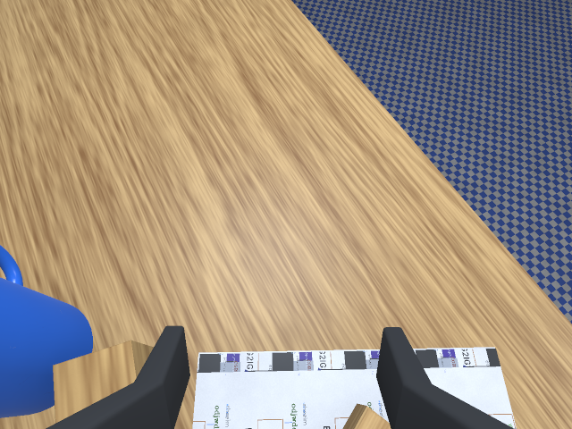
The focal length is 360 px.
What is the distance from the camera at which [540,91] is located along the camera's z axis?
1261mm

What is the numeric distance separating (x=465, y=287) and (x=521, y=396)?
8.7cm

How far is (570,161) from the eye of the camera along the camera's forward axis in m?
1.136

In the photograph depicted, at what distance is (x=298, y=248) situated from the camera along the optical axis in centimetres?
32.3

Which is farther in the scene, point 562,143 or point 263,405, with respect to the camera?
point 562,143

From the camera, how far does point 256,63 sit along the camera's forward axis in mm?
421

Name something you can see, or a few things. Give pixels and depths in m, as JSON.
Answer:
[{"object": "block", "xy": [96, 376], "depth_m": 0.230}]

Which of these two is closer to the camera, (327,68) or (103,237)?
(103,237)

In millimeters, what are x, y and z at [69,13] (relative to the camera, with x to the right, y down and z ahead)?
(-272, -252, 453)

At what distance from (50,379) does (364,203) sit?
28.0 cm

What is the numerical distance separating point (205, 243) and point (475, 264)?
0.791 feet

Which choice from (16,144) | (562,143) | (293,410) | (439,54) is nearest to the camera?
(293,410)

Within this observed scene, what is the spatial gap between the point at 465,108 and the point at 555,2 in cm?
75.2

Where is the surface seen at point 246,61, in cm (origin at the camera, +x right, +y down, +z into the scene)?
(-4.7, -17.9, 42.2)

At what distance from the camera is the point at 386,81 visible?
1270mm

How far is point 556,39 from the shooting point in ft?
4.515

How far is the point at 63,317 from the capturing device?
25.6 cm

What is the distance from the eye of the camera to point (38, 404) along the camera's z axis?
24.6cm
